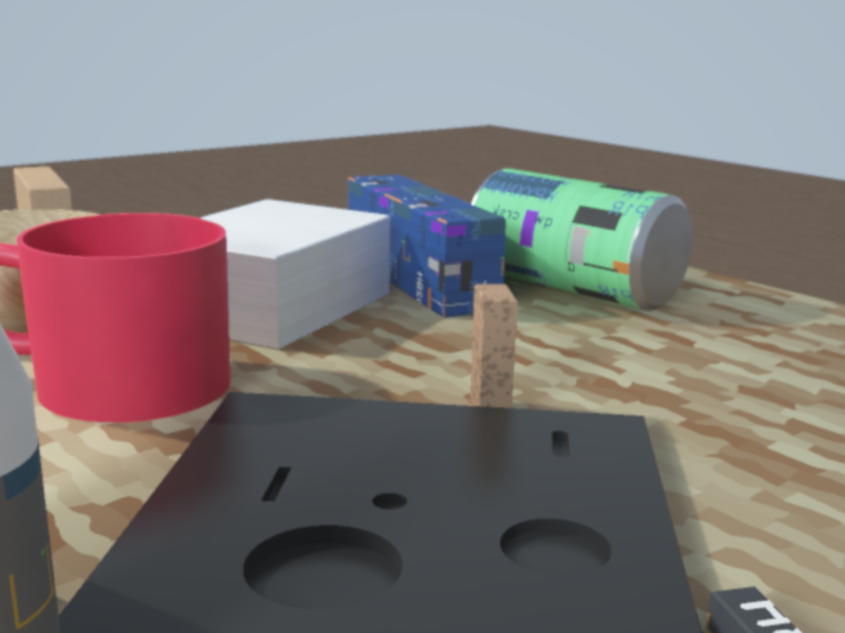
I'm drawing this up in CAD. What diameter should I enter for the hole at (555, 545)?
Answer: 1.3in
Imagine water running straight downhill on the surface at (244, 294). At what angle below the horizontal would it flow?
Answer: 90°
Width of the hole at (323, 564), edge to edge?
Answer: 1.8in
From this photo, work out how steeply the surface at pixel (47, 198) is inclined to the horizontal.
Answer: 90°
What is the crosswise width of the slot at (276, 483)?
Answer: 0.2in
